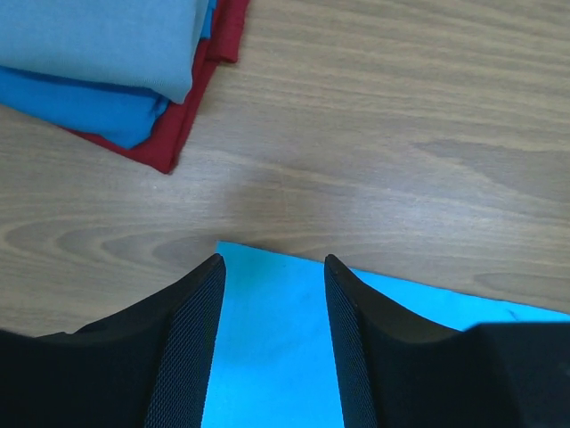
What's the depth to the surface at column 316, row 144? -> Roughly 19.5 centimeters
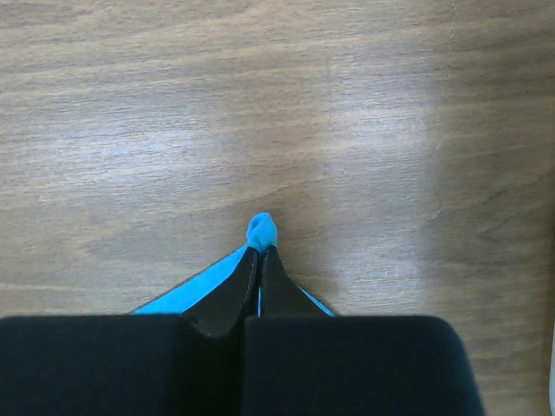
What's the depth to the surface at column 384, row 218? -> Roughly 14.9 centimeters
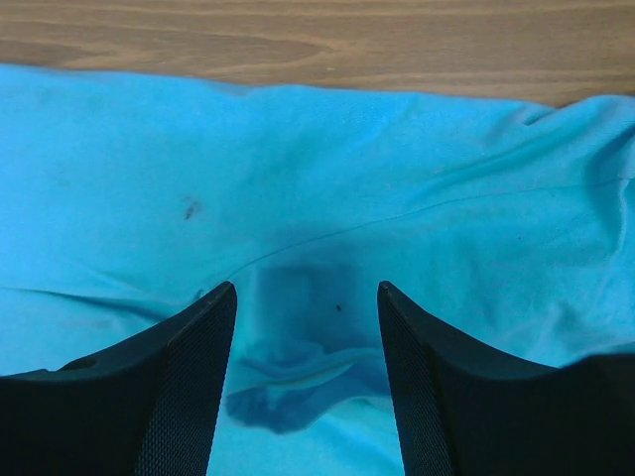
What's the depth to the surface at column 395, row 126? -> Roughly 17.0 centimeters
